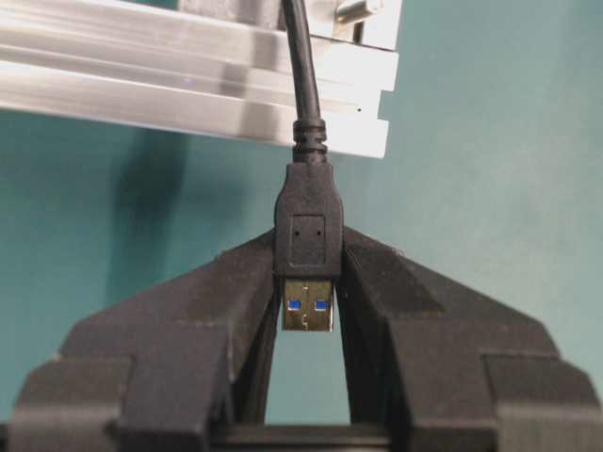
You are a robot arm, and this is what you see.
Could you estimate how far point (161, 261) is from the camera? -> ~18.1 cm.
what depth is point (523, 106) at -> ~20.2 cm.
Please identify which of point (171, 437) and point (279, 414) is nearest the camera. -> Point (171, 437).
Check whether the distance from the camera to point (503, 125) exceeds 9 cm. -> Yes.
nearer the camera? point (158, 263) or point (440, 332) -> Point (440, 332).
